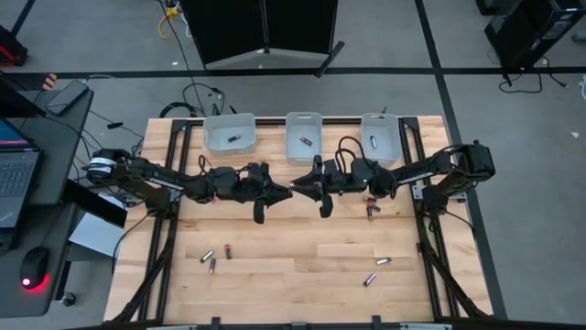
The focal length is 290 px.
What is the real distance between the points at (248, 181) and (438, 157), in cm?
47.9
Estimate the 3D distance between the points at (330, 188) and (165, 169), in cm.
43.6
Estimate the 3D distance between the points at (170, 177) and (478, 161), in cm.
74.9
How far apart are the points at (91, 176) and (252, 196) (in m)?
0.387
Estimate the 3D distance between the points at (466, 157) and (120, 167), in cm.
85.2
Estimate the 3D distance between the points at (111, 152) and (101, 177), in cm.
6.3
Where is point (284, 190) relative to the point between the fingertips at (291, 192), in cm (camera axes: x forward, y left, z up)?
0.3, 2.1, 0.5
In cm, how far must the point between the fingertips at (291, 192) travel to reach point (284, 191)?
2.2
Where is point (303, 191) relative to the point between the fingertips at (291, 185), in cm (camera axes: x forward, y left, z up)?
-1.2, -3.3, -1.4
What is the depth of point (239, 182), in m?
0.819
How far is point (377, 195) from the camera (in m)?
0.806
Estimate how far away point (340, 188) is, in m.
0.805
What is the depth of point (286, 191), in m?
0.842
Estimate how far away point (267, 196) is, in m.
0.792
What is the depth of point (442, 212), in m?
0.936
